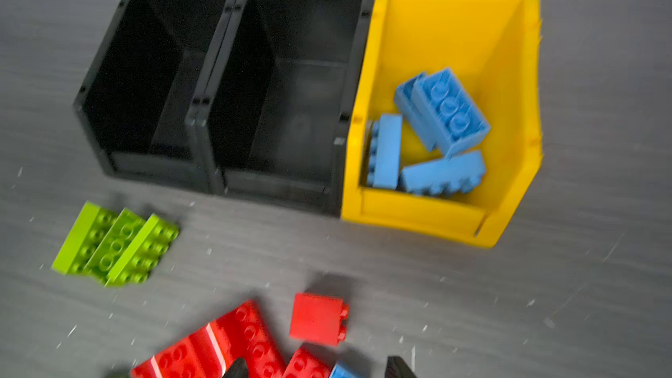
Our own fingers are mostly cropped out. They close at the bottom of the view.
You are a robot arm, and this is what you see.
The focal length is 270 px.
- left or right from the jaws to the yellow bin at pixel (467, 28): Right.
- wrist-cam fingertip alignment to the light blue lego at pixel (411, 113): Right 7.8 cm, up 5.8 cm.
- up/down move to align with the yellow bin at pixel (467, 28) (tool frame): Up 12.1 cm.
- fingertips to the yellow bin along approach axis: 21.1 cm.
